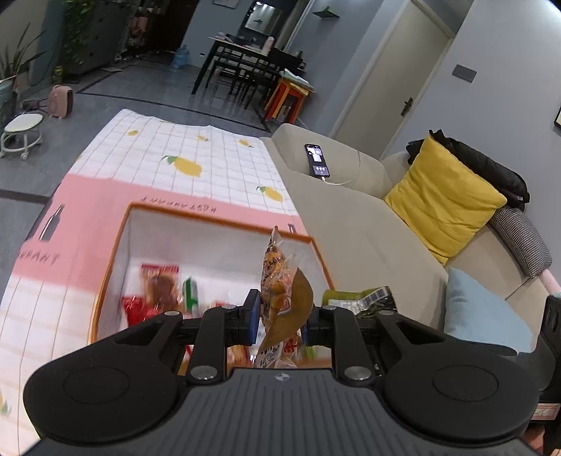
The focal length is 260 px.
1. Let me know the depth of point (308, 274).
The camera is 16.8 in from point (308, 274).
2. Let me know the depth of point (176, 230).
The camera is 14.2 in from point (176, 230).
3. Let me know the depth of point (277, 295).
The camera is 5.4 in from point (277, 295).
4. Let me know the depth of point (404, 65).
The camera is 82.4 in from point (404, 65).
5. Let me know the depth of point (206, 32).
The camera is 135.3 in from point (206, 32).
6. Let me know the depth of point (76, 139).
The camera is 45.7 in from point (76, 139).
